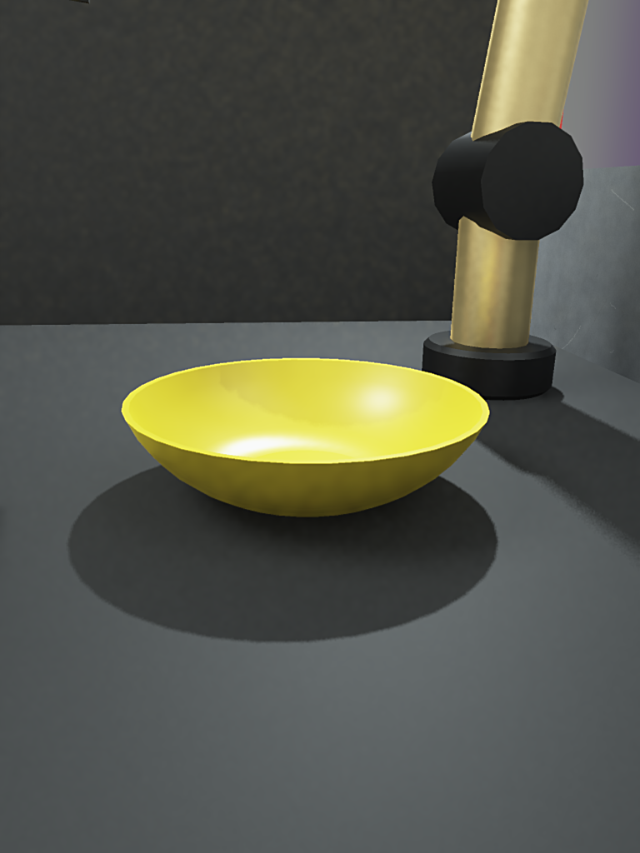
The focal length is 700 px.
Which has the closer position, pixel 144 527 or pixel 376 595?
pixel 376 595

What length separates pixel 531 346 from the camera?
1.724 feet

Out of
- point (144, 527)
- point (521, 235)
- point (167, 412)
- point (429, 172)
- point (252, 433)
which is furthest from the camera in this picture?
point (429, 172)

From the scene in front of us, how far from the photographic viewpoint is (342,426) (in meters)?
0.409

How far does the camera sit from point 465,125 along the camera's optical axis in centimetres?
81.6

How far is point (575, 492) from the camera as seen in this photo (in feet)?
1.156

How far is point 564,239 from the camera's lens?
0.676 m

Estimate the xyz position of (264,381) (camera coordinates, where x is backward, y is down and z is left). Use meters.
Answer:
(-0.420, -0.027, 0.033)

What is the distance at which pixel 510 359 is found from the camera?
0.498 meters

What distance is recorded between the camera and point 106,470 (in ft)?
1.220

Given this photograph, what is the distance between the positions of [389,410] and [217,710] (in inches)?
9.18

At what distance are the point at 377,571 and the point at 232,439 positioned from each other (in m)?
0.145

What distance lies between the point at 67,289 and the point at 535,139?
0.559 meters

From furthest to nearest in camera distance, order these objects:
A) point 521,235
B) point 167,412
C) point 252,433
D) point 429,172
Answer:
point 429,172, point 521,235, point 252,433, point 167,412

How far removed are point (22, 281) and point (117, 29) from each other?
0.290 meters

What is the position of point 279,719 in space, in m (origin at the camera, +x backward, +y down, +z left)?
(-0.197, 0.083, 0.011)

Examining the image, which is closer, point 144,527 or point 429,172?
point 144,527

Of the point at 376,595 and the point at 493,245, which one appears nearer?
the point at 376,595

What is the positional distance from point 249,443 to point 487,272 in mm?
226

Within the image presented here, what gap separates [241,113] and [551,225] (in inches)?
17.28

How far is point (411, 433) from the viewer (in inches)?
15.13

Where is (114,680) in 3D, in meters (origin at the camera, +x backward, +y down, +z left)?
(-0.212, 0.077, 0.062)

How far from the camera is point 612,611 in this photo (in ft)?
0.826
